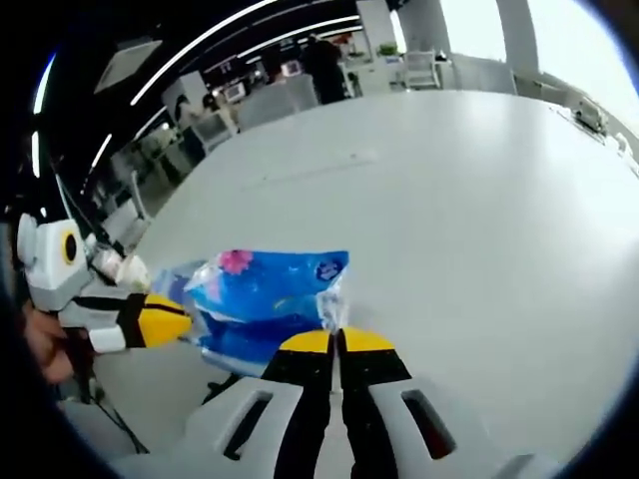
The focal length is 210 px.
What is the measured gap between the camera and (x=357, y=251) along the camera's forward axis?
9.60 inches

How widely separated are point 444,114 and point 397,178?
0.367 m

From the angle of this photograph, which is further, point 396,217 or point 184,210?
point 184,210

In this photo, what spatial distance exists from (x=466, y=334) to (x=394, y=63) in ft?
11.262

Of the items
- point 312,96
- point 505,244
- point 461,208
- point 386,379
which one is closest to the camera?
point 386,379

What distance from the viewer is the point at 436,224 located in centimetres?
23.7

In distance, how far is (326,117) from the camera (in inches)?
25.69

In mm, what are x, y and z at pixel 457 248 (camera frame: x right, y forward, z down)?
(143, 205, 17)

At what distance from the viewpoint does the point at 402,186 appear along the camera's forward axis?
0.300 meters

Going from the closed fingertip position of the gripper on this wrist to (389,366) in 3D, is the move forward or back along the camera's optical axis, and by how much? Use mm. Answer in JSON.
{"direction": "back", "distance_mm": 58}

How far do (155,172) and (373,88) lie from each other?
444.2 cm

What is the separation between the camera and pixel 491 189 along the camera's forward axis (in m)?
0.245

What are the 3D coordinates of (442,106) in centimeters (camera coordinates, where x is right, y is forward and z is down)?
(36.1, 51.6, -40.8)

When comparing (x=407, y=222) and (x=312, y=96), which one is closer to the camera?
(x=407, y=222)

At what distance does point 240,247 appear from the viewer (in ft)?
1.011

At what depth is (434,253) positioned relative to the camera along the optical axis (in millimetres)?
212

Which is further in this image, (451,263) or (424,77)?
(424,77)

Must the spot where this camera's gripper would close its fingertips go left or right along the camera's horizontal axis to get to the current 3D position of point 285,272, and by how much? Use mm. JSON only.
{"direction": "left", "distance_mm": 47}

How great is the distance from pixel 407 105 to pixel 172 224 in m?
0.810

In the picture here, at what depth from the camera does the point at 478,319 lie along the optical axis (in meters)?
0.148

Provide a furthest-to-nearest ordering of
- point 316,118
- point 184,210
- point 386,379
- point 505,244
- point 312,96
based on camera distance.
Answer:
point 312,96
point 316,118
point 184,210
point 505,244
point 386,379

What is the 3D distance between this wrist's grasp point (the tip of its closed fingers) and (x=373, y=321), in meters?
0.069

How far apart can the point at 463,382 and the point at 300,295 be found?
15.8 cm

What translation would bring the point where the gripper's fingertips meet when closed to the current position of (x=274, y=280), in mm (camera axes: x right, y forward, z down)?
(-56, 34, -17)

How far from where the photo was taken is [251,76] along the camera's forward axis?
8.453ft

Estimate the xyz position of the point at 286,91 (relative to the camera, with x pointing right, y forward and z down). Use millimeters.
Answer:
(-214, 846, -694)

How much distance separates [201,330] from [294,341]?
0.112 m
